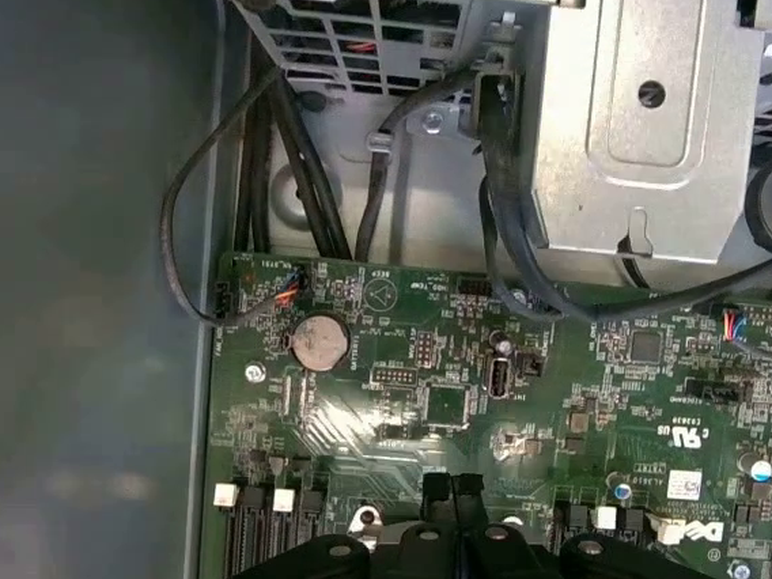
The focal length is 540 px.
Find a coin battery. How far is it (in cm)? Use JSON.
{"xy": [321, 340], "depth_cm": 19.5}
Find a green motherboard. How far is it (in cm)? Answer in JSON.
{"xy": [402, 405], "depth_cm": 20.3}
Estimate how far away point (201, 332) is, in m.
0.192
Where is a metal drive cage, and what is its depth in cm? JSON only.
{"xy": [646, 118], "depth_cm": 11.7}
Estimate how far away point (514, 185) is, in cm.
12.8
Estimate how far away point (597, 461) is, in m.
0.207
